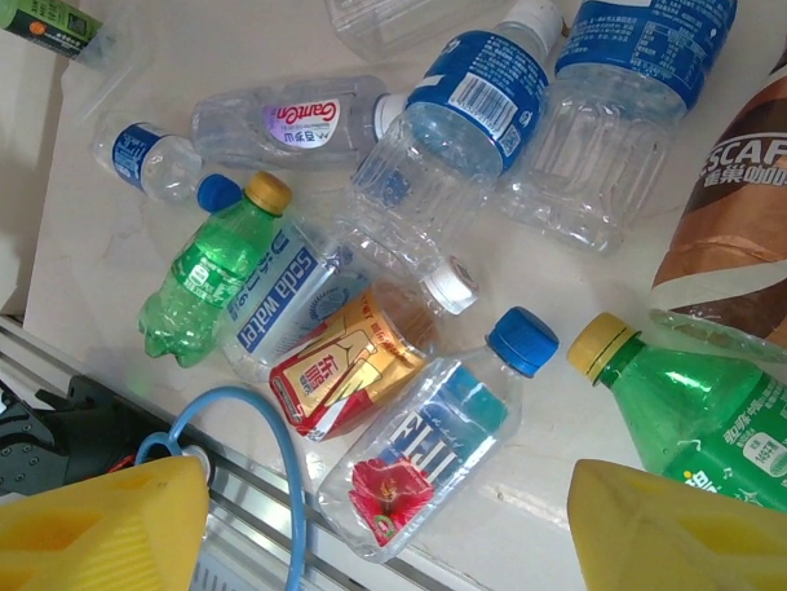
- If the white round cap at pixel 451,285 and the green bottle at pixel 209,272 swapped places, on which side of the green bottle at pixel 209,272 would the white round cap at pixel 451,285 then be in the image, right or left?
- Left.
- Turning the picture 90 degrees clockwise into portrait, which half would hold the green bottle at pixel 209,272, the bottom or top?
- Top.
